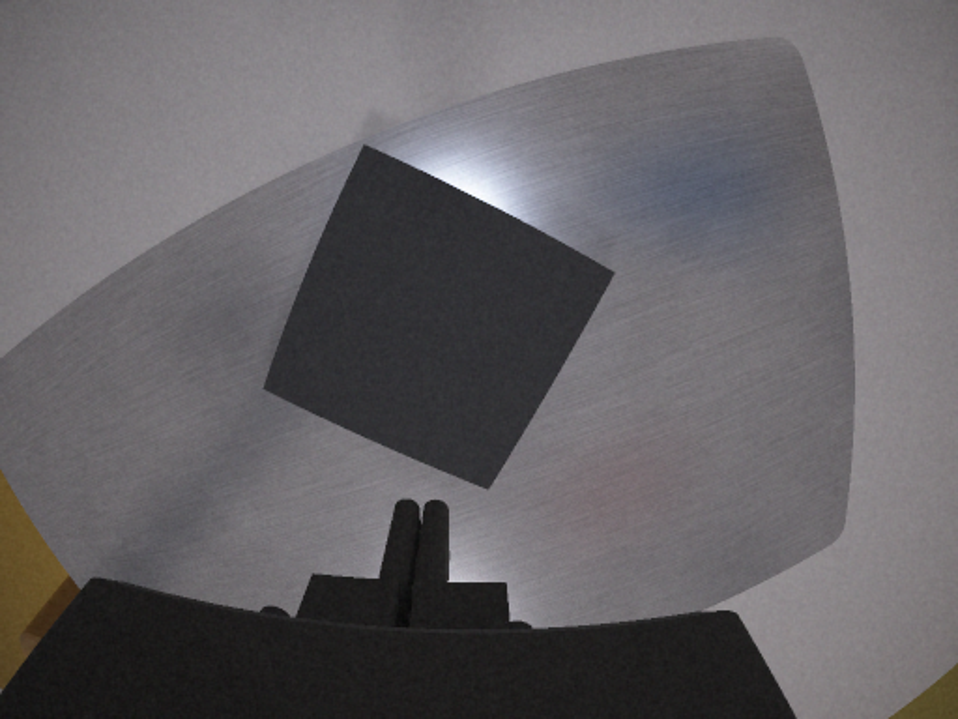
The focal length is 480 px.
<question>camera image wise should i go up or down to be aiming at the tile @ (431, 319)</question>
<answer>Move the hand up.</answer>
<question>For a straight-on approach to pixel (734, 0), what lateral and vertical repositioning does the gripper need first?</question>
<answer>Move 0.105 m right and 0.158 m up to align with pixel (734, 0).</answer>
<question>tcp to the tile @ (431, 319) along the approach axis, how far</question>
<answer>That'd be 0.047 m.</answer>
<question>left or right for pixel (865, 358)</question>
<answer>Easy: right.</answer>
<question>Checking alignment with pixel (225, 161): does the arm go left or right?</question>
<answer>Going by the photo, left.</answer>
